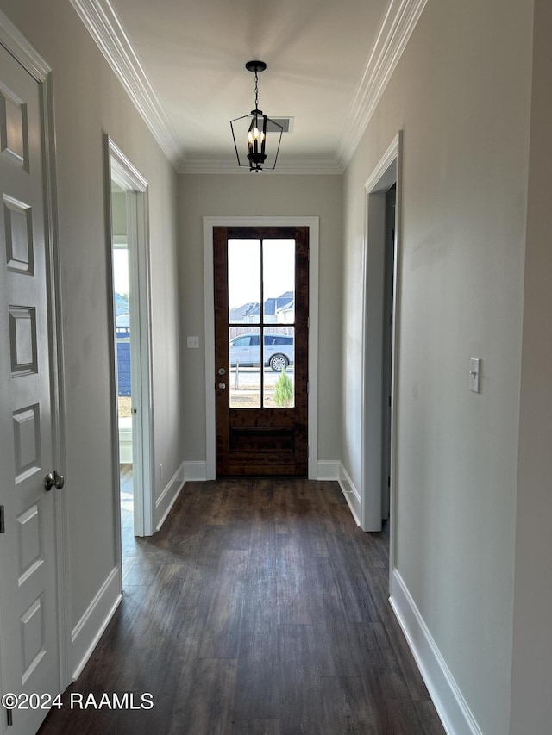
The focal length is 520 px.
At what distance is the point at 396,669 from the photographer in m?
2.12

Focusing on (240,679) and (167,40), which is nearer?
(240,679)

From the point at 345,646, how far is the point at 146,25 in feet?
9.83

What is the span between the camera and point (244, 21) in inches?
94.8

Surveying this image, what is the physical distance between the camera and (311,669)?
211cm

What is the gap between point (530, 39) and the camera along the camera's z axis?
1266mm

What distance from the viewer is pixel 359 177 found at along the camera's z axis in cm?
374

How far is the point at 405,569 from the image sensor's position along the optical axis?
2.44 metres

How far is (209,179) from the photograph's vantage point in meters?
4.57

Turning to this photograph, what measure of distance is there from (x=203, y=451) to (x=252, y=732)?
10.0ft

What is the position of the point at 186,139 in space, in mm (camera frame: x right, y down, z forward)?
(-692, -1772, 3996)

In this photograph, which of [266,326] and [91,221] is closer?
[91,221]

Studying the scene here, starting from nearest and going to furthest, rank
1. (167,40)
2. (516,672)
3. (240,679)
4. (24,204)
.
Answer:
1. (516,672)
2. (24,204)
3. (240,679)
4. (167,40)

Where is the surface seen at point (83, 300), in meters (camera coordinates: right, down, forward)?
(-0.83, -0.29, 2.23)

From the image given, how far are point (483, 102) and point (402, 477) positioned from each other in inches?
64.7

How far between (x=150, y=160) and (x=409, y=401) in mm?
2426

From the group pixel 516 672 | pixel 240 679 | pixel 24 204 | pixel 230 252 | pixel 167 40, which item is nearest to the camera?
pixel 516 672

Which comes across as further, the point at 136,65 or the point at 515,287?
the point at 136,65

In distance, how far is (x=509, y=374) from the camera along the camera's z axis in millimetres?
1373

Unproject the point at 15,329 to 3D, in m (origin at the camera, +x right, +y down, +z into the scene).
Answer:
(-0.82, -0.12, 1.62)

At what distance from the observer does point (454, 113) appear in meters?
1.79

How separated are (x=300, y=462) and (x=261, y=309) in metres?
1.46

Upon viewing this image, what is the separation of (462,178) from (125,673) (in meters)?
2.28
